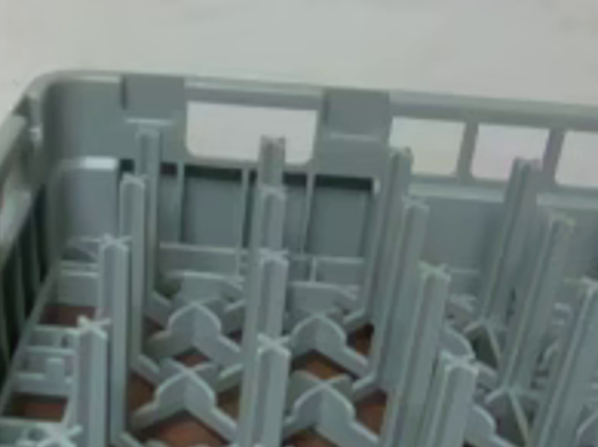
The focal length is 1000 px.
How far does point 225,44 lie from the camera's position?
59.3 centimetres

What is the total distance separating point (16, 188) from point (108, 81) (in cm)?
8.8

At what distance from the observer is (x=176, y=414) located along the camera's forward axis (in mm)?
383

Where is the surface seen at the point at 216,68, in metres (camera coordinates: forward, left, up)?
(0.598, 0.051, 0.091)

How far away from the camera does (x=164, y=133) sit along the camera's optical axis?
0.48 meters

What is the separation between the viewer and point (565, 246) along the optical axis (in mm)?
431

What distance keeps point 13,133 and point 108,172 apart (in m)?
0.09

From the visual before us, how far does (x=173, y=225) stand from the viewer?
496mm

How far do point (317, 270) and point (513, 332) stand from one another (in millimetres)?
104

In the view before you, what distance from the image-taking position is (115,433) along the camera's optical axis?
14.06 inches

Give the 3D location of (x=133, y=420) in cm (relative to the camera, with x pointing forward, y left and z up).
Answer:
(37.0, 6.3, -7.5)

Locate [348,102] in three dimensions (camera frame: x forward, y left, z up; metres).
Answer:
(0.478, -0.021, 0.055)

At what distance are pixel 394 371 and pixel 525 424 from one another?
2.11 inches

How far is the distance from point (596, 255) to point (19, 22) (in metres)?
0.34

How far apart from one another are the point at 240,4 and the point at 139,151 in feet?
0.47

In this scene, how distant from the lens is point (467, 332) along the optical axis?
0.46m

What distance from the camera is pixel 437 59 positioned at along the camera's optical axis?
605mm

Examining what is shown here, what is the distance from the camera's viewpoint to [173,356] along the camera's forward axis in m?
0.42
